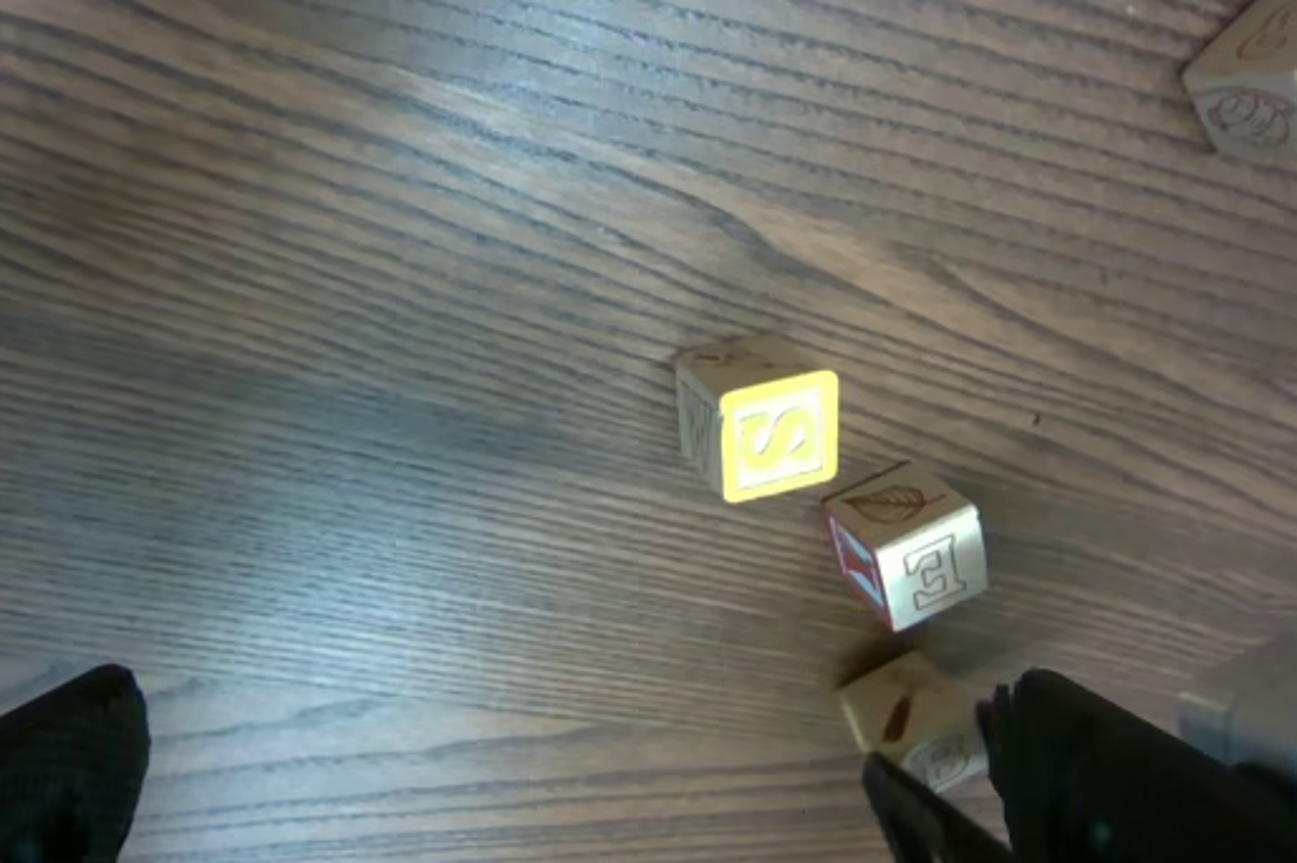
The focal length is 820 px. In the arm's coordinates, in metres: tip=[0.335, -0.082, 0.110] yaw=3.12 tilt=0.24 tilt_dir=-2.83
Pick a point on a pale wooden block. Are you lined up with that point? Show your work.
Pale wooden block: pixel (902, 523)
Going straight down, the gripper lands at: (449, 384)
Gap right in the picture ~ 0.118 m
Gap up in the picture ~ -0.038 m
Picture right, in the arm's axes = (cos(yaw), sin(yaw)) = (cos(3.12), sin(3.12)) = (-1.000, 0.022)
Picture up, in the arm's axes = (-sin(yaw), cos(yaw)) = (-0.022, -1.000)
Move = gap right * picture right + gap up * picture up = 0.118 * (-1.000, 0.022) + (-0.038) * (-0.022, -1.000) = (-0.117, 0.041) m
Target = tip + move = (0.335, -0.082) + (-0.117, 0.041) = (0.218, -0.041) m
Length of the move = sqrt((-0.117)**2 + 0.041**2) = 0.124 m
Lined up (within 0.02 m)? 0.124 >= 0.02, so no
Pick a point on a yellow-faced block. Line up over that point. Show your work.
Yellow-faced block: pixel (755, 399)
Going straight down, the gripper lands at: (449, 384)
Gap right in the picture ~ 0.067 m
Gap up in the picture ~ 0.002 m
Picture right, in the arm's axes = (cos(yaw), sin(yaw)) = (cos(3.12), sin(3.12)) = (-1.000, 0.022)
Picture up, in the arm's axes = (-sin(yaw), cos(yaw)) = (-0.022, -1.000)
Move = gap right * picture right + gap up * picture up = 0.067 * (-1.000, 0.022) + 0.002 * (-0.022, -1.000) = (-0.067, -0.001) m
Target = tip + move = (0.335, -0.082) + (-0.067, -0.001) = (0.268, -0.083) m
Length of the move = sqrt((-0.067)**2 + (-0.001)**2) = 0.067 m
Lined up already (within 0.02 m)? 0.067 >= 0.02, so no
